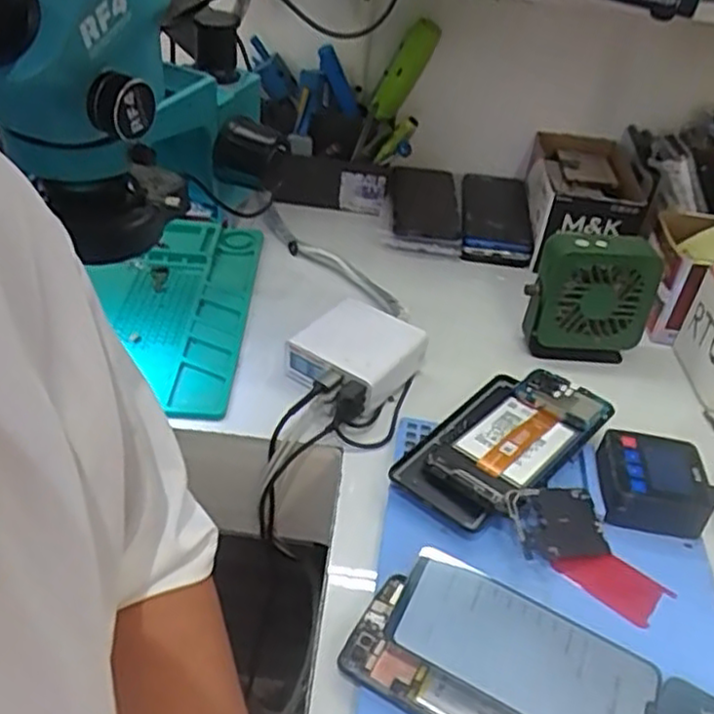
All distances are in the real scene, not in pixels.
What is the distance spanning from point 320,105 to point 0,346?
673mm

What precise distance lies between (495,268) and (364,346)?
10.46 inches

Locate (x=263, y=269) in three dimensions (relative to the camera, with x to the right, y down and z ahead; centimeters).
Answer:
(-10.0, -9.3, 76.4)

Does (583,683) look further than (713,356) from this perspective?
No

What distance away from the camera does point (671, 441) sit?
0.525 metres

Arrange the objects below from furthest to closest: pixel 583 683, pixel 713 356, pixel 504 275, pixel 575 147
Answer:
pixel 575 147, pixel 504 275, pixel 713 356, pixel 583 683

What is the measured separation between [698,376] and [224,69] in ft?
1.567

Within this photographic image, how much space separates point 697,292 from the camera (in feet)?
2.056

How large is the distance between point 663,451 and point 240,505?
1.060ft

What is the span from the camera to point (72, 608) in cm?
25.8

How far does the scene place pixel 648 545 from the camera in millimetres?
485

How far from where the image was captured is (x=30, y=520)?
24.2 cm

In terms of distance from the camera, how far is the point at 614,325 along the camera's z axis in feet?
2.045

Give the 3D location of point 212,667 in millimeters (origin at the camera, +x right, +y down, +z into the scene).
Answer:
(-71, 151, 348)

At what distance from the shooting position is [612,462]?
1.635 ft

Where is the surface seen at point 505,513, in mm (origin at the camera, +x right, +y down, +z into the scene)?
(97, 102, 464)

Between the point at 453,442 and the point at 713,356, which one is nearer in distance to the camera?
the point at 453,442

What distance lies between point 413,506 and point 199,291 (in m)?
0.318

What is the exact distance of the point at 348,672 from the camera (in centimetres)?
39.0

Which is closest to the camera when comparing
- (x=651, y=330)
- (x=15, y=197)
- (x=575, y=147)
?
(x=15, y=197)

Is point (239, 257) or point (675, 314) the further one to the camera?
point (239, 257)

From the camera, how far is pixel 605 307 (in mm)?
616

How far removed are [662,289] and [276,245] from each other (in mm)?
395
